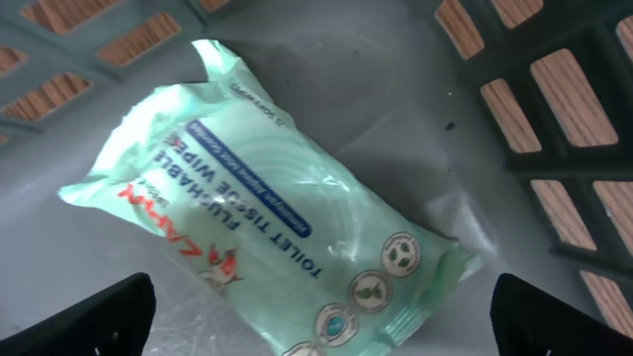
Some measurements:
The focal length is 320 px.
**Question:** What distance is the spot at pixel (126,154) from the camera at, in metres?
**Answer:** It's about 0.105 metres away.

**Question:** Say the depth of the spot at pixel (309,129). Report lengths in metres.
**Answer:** The camera is 0.127 metres from the spot at pixel (309,129).

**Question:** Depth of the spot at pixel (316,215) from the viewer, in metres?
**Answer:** About 0.097 metres from the camera.

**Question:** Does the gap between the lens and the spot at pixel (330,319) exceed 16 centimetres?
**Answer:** no

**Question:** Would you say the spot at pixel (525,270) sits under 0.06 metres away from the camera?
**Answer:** no

